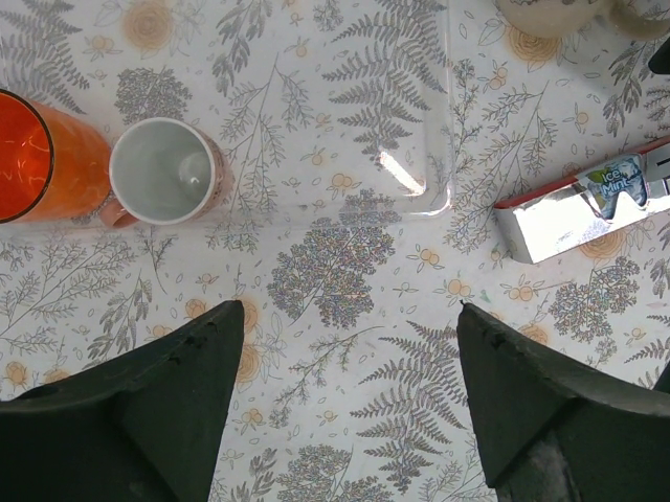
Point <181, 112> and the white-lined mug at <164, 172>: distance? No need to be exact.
~5 centimetres.
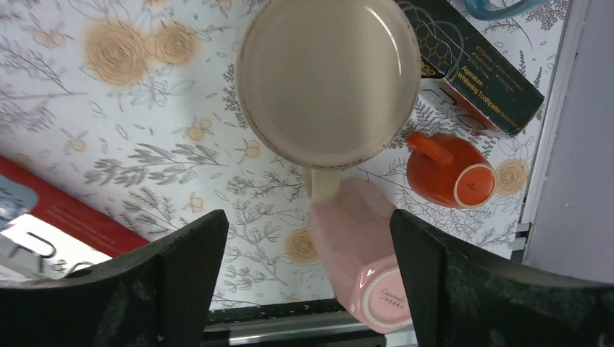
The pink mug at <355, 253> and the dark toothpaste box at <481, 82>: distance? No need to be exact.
~15 centimetres.
